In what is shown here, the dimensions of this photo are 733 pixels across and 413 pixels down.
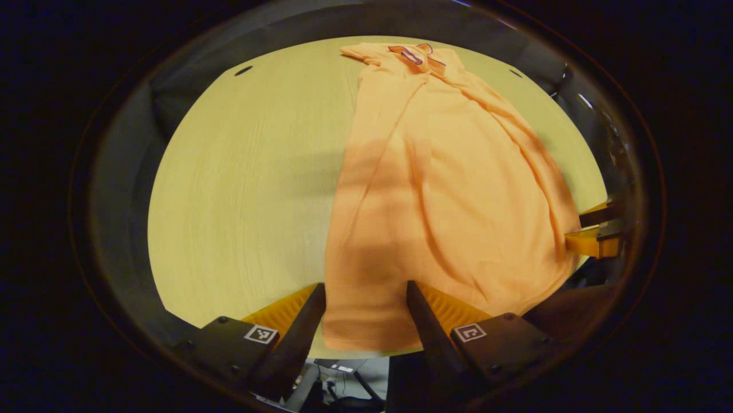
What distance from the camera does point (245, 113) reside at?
7.89 inches

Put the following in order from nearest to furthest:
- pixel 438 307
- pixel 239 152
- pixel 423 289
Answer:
pixel 438 307, pixel 423 289, pixel 239 152

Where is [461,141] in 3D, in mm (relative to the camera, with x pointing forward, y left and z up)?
(164, -101, 83)

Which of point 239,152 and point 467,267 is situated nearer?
point 467,267

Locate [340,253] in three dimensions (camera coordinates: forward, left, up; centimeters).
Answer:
(14.2, 2.1, -3.9)

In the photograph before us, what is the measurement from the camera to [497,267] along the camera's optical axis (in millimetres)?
131

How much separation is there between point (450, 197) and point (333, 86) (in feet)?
0.757

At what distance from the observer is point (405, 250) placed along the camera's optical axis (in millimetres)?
141

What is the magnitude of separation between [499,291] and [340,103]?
0.962 feet

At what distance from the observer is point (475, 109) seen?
18.1 centimetres

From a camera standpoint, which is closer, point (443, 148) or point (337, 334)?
point (337, 334)

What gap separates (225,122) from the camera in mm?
200

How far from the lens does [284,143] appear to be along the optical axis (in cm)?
17.6

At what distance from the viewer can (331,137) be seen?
0.573 feet

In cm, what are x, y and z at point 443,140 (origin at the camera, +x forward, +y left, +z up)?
(16.5, -8.0, 8.2)

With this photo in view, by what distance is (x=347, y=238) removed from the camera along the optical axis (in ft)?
0.475

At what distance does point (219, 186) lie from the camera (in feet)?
0.538

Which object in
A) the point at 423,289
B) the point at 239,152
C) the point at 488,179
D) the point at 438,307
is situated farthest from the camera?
the point at 239,152

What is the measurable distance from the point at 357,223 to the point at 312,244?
42 mm

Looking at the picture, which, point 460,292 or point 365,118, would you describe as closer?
point 460,292

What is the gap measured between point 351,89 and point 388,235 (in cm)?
22.1

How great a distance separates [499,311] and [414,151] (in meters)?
0.202

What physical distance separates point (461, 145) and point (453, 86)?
14.8 cm
